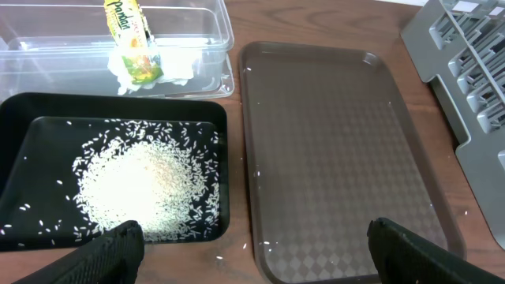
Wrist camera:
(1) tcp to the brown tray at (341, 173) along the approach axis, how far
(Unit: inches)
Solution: That'd be 10.1in.
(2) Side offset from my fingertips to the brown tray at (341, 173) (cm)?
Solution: Close to 13.2cm right.
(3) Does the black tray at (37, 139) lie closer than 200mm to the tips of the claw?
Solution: No
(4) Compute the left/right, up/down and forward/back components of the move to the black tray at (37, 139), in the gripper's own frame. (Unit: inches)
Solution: You'd move 11.1in left, 2.7in down and 8.9in forward.
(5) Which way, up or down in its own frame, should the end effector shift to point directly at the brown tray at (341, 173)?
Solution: You'd move down.
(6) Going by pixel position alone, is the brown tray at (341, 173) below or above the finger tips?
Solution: The brown tray at (341, 173) appears above the finger tips in the photo.
